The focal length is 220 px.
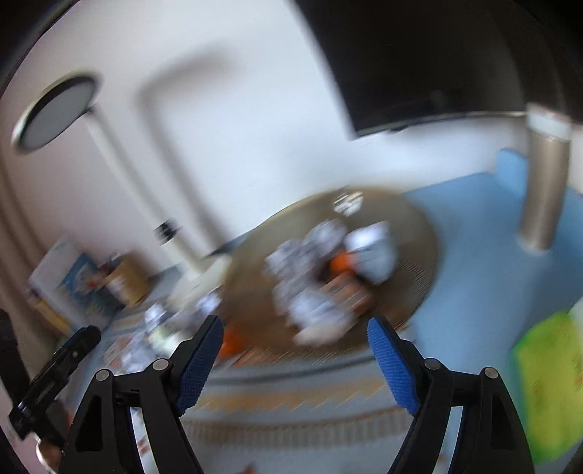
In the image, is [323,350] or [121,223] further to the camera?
[121,223]

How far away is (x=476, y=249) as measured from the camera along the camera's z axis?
238mm

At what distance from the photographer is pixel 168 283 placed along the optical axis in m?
0.506

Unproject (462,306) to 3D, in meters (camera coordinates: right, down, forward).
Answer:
(0.192, 0.055, 0.201)

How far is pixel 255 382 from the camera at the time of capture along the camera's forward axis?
0.790 ft

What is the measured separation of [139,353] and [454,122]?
703mm

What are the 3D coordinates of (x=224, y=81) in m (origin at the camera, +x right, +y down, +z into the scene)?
(-0.113, -0.286, 0.268)

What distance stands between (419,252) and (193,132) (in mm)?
398

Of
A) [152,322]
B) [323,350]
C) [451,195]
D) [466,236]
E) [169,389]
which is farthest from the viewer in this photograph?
[451,195]

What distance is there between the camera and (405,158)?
352mm

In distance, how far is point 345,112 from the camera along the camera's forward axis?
22.7 cm

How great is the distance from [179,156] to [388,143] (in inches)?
15.04

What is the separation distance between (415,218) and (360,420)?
23.0 cm

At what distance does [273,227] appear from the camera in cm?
35.7

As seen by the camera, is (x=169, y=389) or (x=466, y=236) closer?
(x=169, y=389)

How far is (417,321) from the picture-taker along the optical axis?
217 mm

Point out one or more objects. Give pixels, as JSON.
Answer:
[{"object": "green packet", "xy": [547, 382]}, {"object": "gold cylinder", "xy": [543, 190]}]

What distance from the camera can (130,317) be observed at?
476 mm
